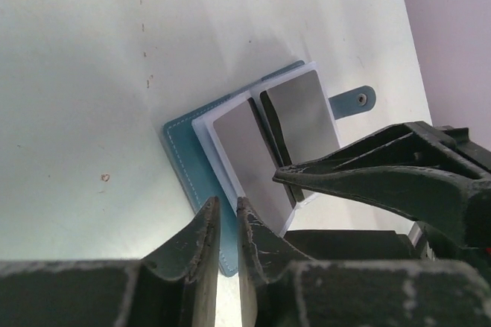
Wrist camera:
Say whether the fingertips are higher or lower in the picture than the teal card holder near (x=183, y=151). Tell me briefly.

The fingertips are lower in the picture.

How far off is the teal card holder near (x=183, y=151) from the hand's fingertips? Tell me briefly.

Approximately 53 millimetres.

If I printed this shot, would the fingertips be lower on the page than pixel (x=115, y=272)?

No.

